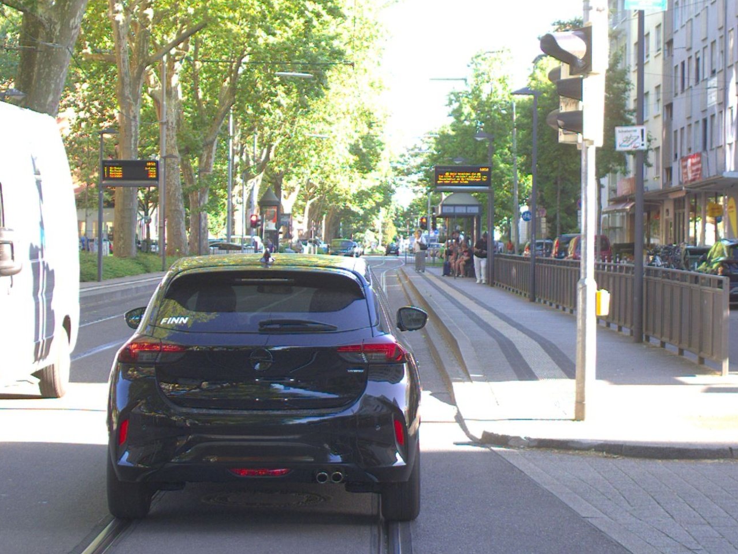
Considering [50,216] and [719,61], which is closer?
[50,216]

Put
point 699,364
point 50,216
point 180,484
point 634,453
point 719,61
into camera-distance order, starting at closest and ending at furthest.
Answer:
point 180,484, point 634,453, point 50,216, point 699,364, point 719,61

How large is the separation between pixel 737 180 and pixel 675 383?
49.8 metres

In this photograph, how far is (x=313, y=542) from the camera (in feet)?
33.2

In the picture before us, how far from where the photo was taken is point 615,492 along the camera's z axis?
12057 mm

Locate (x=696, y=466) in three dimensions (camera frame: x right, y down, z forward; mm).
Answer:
(2223, 1276, 13486)

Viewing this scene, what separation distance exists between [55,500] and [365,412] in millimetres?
2345

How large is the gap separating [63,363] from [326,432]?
8.35 metres

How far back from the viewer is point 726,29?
76.6m

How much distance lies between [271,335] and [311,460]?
0.66 m

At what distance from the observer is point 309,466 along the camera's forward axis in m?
9.91

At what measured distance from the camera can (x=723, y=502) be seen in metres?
11.7

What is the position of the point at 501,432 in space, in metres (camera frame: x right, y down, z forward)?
(1.04, 1.21, 15.59)

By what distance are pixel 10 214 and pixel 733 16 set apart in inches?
2461

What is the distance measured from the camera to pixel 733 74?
245 ft

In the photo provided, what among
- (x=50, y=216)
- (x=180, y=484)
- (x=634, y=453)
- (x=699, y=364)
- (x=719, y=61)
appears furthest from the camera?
(x=719, y=61)

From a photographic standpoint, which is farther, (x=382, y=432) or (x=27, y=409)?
(x=27, y=409)

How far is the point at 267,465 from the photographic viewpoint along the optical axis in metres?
9.84

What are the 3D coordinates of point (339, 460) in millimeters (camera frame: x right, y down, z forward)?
(-147, 911, 9919)

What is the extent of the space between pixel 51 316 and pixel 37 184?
112cm

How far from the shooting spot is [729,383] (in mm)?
19095

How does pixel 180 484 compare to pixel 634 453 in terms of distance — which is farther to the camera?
pixel 634 453

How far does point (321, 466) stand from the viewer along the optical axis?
31.8 ft
